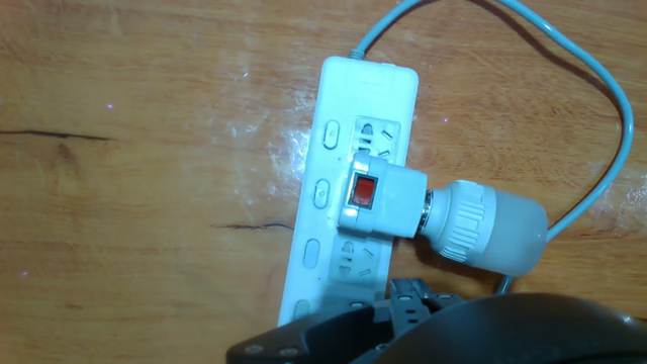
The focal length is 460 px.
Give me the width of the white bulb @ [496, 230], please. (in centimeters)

It measures about 4.5 cm.

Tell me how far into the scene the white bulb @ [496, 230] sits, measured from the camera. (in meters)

I'd estimate 0.254 m.

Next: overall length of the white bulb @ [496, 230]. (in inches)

Looks like 2.7 in.

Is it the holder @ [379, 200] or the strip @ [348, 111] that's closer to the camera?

The closer one is the holder.

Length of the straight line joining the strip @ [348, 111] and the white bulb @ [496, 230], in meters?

It comes to 0.130 m.

